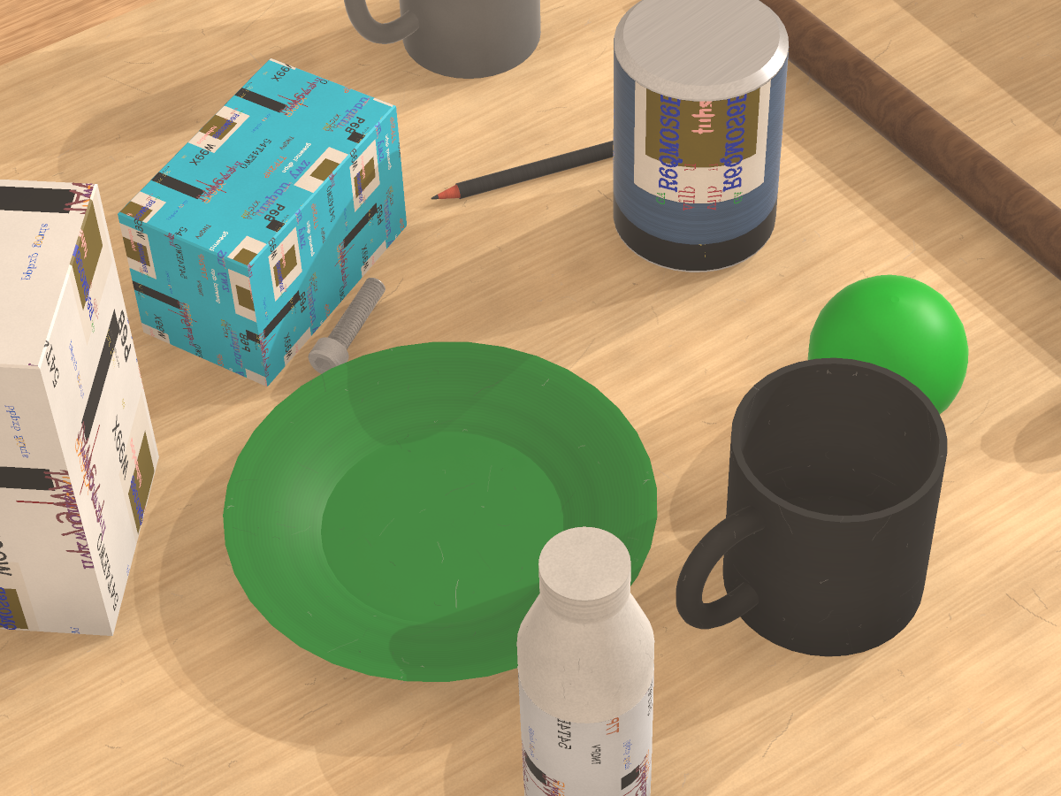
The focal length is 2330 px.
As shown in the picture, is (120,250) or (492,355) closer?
(492,355)

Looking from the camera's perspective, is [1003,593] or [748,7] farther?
[748,7]

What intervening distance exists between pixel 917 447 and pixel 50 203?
13.38 inches

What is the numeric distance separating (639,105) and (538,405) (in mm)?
133

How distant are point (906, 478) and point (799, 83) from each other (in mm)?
279

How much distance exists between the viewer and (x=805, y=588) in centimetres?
87.8

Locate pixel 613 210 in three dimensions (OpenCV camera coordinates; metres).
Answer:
(0.038, -0.086, 1.074)

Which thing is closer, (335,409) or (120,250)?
(335,409)

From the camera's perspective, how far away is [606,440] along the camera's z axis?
963mm

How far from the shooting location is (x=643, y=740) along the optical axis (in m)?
0.815

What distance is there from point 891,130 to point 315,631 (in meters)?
0.375

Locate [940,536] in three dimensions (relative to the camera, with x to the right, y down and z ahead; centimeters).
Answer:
(16.6, 5.6, 94.5)

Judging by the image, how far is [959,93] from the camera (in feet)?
3.677

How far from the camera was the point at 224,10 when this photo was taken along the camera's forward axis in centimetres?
117.5

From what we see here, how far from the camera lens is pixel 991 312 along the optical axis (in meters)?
1.026

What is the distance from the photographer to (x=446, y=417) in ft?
3.230

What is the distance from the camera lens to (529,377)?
3.234ft
